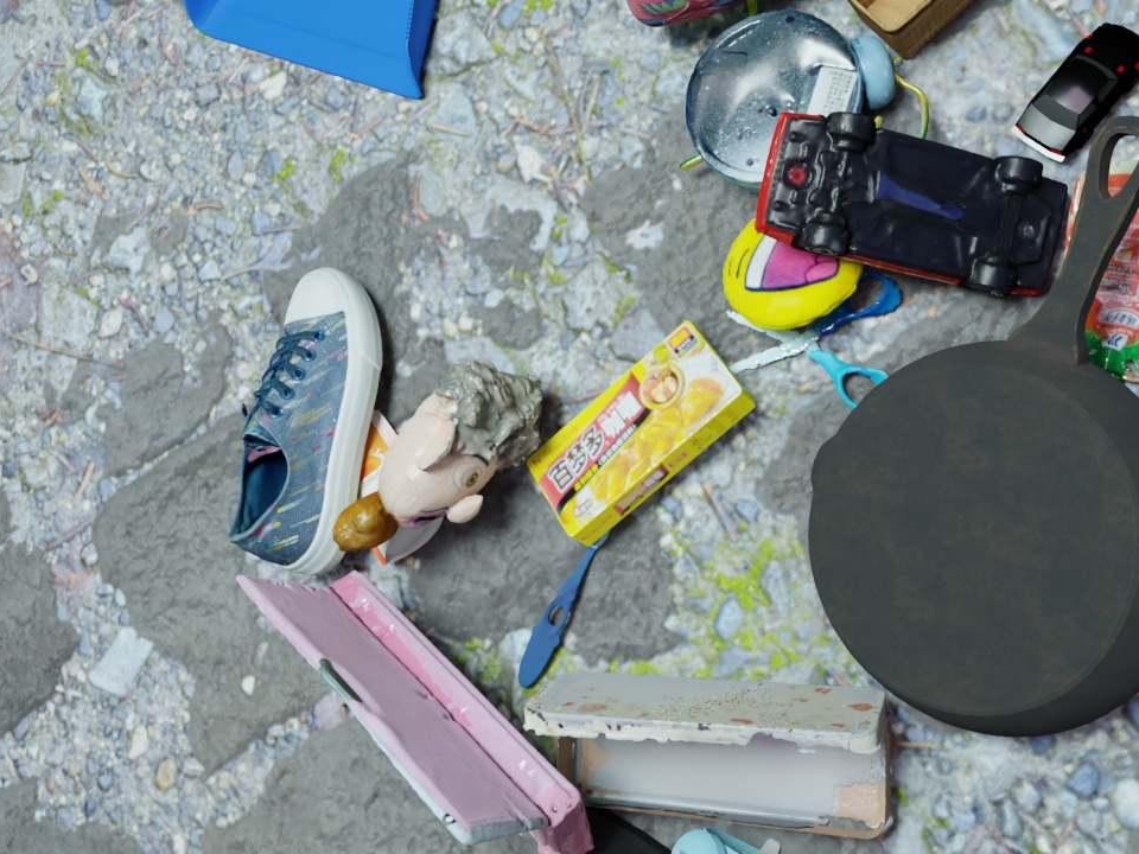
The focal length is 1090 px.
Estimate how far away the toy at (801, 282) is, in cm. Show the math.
Edges: (732, 244), (853, 293)
Actual size across the line of sight ≈ 8.6 cm
Apparent size = sqrt((853 - 732)^2 + (293 - 244)^2) = 131 px
Depth = focal length * actual size / apparent size = 1090 * 8.6 / 131 = 71.6 cm
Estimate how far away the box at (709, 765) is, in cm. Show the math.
Edges: (525, 728), (890, 751)
Actual size across the line of sight ≈ 22.7 cm
Apparent size = sqrt((890 - 525)^2 + (751 - 728)^2) = 366 px
Depth = focal length * actual size / apparent size = 1090 * 22.7 / 366 = 67.6 cm
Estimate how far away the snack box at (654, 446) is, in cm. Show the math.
Edges: (551, 507), (722, 360)
Actual size across the line of sight ≈ 15.2 cm
Apparent size = sqrt((722 - 551)^2 + (507 - 360)^2) = 225 px
Depth = focal length * actual size / apparent size = 1090 * 15.2 / 225 = 73.6 cm
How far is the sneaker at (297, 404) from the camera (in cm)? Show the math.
Edges: (340, 270), (282, 567)
Actual size across the line of sight ≈ 22.0 cm
Apparent size = sqrt((340 - 282)^2 + (567 - 270)^2) = 303 px
Depth = focal length * actual size / apparent size = 1090 * 22.0 / 303 = 79.1 cm
